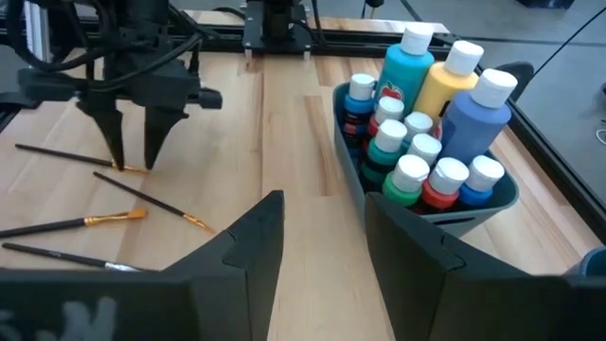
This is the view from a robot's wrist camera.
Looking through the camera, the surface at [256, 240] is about 71 millimeters away.
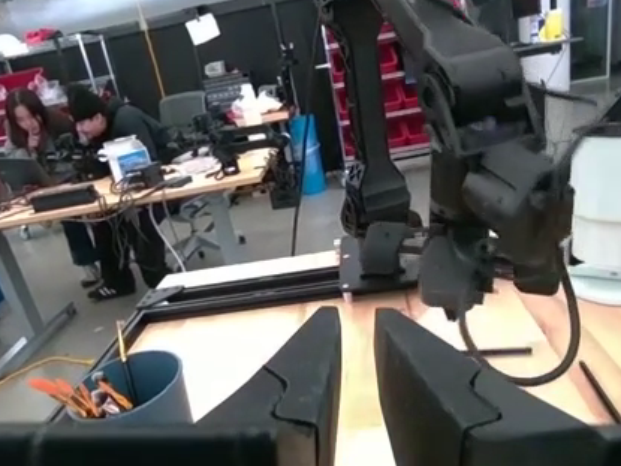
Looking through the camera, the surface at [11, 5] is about 4558 millimeters away.
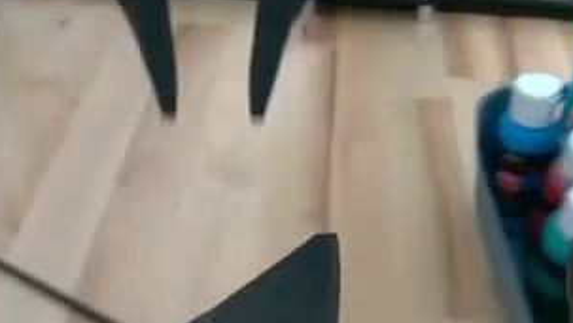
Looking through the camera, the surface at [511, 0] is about 558 millimeters away.
